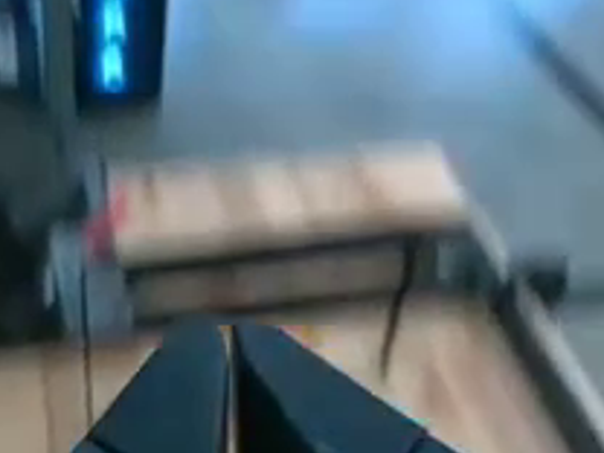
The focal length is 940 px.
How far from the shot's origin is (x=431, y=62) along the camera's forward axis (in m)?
2.78

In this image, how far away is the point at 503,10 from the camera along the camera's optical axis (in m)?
3.05

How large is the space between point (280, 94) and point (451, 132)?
18.12 inches

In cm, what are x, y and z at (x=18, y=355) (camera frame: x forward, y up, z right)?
(68.5, -9.6, -21.1)

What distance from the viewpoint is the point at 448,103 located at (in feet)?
8.65

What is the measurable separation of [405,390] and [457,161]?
1788 millimetres

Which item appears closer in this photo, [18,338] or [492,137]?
[18,338]

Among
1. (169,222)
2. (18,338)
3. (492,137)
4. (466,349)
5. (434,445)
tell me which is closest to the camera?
(434,445)

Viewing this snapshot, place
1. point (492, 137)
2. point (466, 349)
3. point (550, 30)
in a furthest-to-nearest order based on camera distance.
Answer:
point (550, 30), point (492, 137), point (466, 349)

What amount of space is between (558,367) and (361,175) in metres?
0.26

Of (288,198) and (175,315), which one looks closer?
(175,315)

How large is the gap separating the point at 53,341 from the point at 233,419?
2.079 feet

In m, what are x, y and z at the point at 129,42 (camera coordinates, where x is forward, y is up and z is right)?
(2.245, 0.447, -0.420)

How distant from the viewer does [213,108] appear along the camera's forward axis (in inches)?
98.53

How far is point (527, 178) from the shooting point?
7.984 feet

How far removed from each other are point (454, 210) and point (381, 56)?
1.98 metres

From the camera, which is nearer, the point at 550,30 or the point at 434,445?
the point at 434,445

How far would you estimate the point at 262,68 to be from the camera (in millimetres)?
2671

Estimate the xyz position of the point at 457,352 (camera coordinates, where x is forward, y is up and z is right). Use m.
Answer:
(0.747, -0.095, 0.115)

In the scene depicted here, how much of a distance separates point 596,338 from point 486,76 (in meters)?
0.96

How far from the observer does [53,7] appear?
69.35 inches

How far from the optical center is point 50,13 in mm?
1776

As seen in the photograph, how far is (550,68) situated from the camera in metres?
2.83
